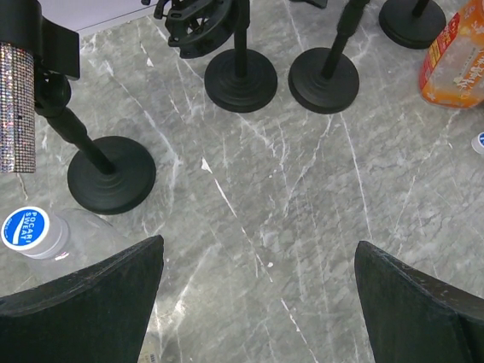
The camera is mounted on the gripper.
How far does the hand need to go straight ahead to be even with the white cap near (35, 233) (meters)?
about 0.036 meters

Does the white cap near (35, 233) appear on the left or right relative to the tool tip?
left

